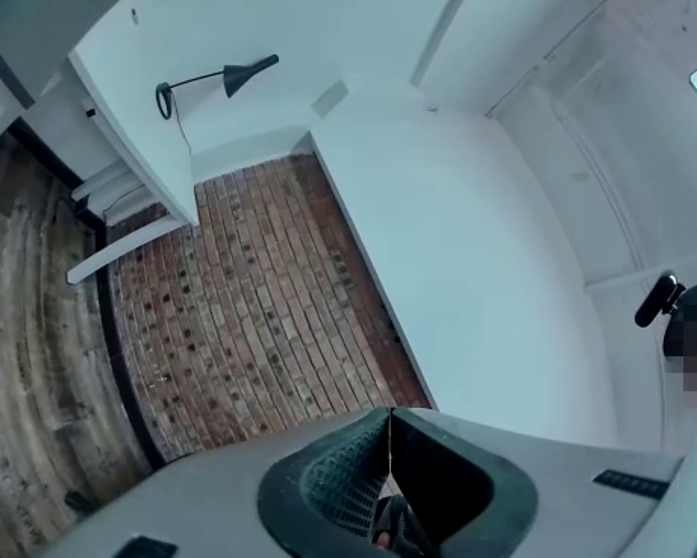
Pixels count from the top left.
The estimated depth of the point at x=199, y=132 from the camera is 38.7 in.
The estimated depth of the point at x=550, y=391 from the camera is 37.7 in.
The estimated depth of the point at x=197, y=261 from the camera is 39.7 in.
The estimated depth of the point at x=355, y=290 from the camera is 42.8 in.
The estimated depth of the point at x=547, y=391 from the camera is 37.6 in.
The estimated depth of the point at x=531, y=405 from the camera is 36.2 in.
